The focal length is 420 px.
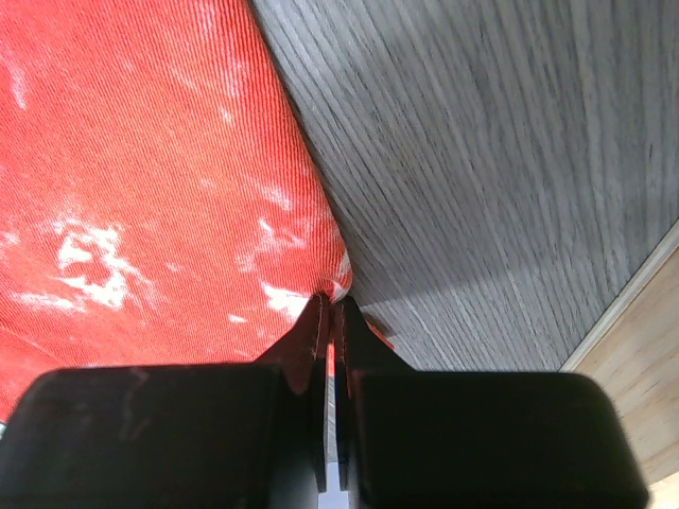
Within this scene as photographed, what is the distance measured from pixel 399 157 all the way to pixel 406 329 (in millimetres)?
78

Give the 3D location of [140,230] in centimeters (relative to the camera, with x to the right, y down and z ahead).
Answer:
(-6.2, -0.7, 12.9)

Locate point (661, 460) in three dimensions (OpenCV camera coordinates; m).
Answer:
(0.088, 0.057, 0.113)

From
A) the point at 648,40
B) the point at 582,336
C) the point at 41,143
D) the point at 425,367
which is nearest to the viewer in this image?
the point at 648,40

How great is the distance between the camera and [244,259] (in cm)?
13.5

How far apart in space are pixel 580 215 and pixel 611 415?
0.095 metres

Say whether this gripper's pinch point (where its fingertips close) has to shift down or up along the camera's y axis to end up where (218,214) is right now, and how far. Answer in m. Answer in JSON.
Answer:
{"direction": "up", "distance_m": 0.030}

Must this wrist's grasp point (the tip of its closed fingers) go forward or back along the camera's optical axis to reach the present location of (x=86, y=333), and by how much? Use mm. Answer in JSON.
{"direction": "forward", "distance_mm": 23}

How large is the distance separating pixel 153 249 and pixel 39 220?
1.36 inches

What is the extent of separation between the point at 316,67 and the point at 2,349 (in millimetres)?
192

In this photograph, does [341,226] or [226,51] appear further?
[341,226]

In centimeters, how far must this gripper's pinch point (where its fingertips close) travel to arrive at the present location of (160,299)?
6.4

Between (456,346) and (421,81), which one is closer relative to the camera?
(421,81)

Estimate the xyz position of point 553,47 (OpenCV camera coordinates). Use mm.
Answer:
(43, -42, 83)

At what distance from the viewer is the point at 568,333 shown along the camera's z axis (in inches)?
6.06

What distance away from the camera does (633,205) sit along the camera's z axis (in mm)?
109

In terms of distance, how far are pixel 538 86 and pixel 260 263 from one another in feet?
0.303

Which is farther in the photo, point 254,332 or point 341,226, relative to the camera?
point 254,332

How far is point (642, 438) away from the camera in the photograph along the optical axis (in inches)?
4.74

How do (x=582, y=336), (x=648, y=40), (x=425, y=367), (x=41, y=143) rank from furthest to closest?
1. (x=425, y=367)
2. (x=582, y=336)
3. (x=41, y=143)
4. (x=648, y=40)

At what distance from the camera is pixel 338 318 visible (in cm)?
12.0

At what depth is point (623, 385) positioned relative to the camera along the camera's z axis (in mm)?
130

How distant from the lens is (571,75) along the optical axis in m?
0.087

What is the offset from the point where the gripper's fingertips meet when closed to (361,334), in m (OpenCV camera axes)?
(0.008, 0.002, -0.047)

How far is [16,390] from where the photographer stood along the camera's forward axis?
214 millimetres

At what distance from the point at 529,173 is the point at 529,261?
0.111 feet

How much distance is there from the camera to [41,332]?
17.3 cm
